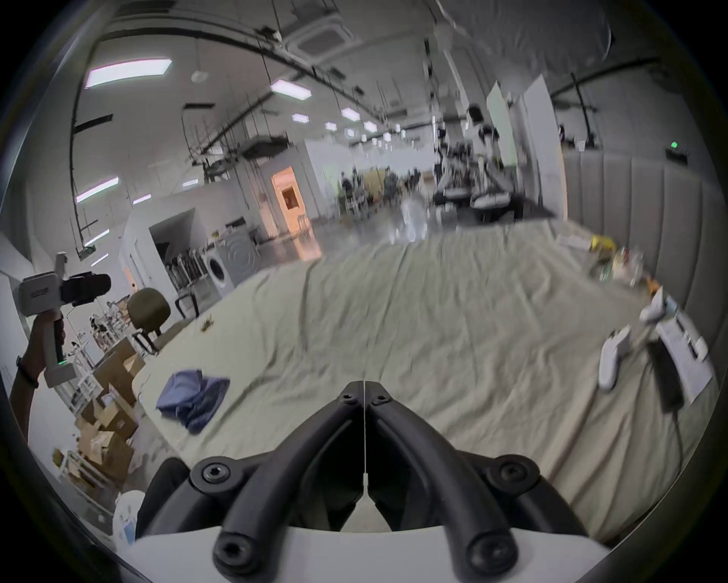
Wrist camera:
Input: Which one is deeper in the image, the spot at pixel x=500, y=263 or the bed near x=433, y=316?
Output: The spot at pixel x=500, y=263.
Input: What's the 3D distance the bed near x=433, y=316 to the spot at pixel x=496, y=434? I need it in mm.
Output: Approximately 299 millimetres.
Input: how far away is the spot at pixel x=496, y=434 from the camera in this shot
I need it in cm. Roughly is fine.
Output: Approximately 22 centimetres.
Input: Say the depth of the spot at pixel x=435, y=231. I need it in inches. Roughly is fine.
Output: Approximately 114 inches.
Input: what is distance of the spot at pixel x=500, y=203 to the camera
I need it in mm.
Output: Approximately 2168 millimetres.
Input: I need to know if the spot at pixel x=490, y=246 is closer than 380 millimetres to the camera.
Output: No.
